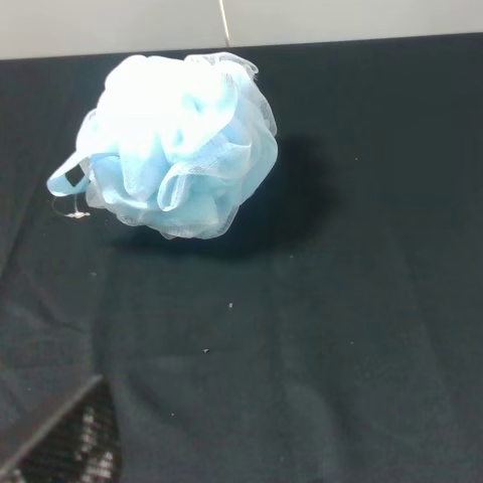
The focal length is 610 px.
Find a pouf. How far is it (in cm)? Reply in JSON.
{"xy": [176, 144], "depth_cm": 41.0}
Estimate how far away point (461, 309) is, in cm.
42.2
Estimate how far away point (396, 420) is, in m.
0.374
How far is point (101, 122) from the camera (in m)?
0.426
